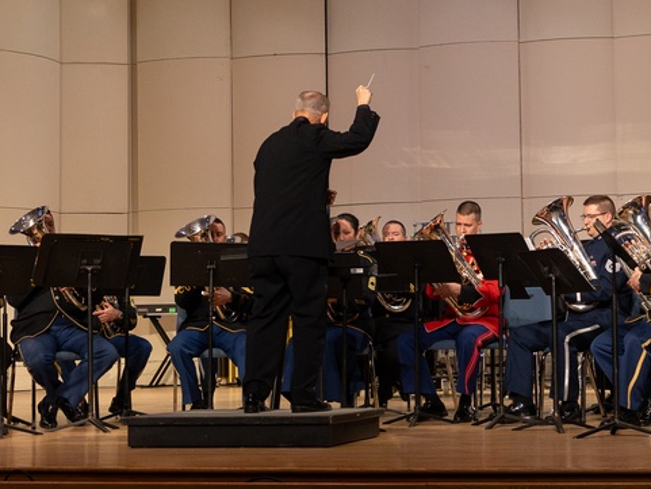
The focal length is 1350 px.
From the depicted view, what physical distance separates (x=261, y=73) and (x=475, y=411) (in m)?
5.72

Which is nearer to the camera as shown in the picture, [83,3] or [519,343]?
[519,343]

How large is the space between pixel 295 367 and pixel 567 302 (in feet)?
6.41

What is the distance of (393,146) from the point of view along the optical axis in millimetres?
12328

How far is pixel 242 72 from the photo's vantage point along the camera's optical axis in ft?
41.9

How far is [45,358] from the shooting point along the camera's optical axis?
7705mm

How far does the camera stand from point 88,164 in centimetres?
1272

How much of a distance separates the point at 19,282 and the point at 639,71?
22.9 feet

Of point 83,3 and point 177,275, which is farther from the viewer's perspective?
point 83,3

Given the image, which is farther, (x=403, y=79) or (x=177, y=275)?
(x=403, y=79)

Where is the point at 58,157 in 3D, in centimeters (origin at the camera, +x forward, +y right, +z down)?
(1265, -249, -81)

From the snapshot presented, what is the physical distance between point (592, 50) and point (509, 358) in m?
5.18

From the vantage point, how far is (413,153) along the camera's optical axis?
1228 centimetres

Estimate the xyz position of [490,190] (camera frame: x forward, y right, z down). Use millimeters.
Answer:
(12028, 1482, -486)

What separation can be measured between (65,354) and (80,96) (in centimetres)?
537

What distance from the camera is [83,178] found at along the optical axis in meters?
12.7

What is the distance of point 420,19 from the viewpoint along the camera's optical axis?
40.4 feet

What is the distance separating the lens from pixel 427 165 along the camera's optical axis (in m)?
12.2

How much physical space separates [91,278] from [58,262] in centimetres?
23

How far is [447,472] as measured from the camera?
193 inches

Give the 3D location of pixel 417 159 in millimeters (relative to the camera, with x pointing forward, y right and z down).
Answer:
(12243, 840, -778)
